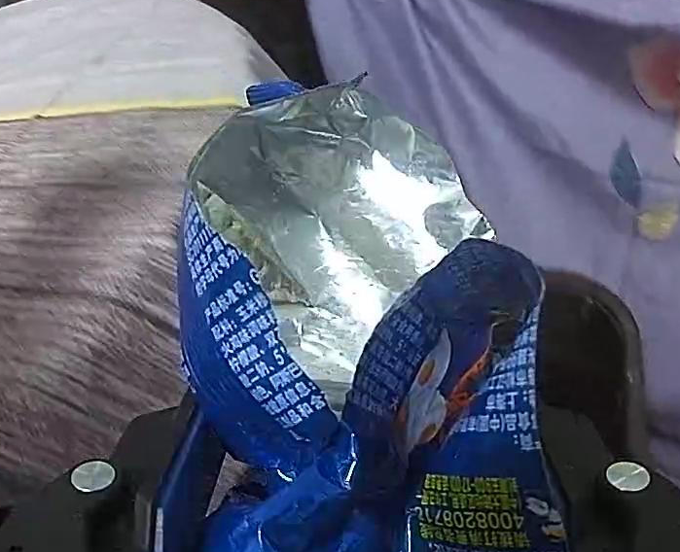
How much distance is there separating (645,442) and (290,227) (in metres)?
0.31

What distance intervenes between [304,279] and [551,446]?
4.7 cm

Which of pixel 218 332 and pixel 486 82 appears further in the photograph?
pixel 486 82

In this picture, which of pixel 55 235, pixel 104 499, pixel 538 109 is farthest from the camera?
pixel 538 109

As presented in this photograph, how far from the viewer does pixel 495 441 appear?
0.09 meters

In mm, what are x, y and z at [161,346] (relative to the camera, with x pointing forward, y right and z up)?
(235, -72, -29)

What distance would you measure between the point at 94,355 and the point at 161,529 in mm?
159

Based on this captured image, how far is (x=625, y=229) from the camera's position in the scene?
483mm

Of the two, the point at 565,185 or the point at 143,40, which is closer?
the point at 143,40

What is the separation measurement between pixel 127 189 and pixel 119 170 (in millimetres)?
22

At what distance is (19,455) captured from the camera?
0.19 metres

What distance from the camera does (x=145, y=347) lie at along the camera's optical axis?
230mm

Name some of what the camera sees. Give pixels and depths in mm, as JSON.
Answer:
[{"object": "crumpled blue snack bag", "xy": [360, 409], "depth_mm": 81}]

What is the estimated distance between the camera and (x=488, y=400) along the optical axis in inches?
3.59

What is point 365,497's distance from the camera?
7.9 centimetres

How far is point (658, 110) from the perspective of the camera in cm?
43.3

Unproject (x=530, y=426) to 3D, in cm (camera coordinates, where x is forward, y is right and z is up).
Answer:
(8.8, 2.9, -2.4)

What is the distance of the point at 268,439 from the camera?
0.09 meters
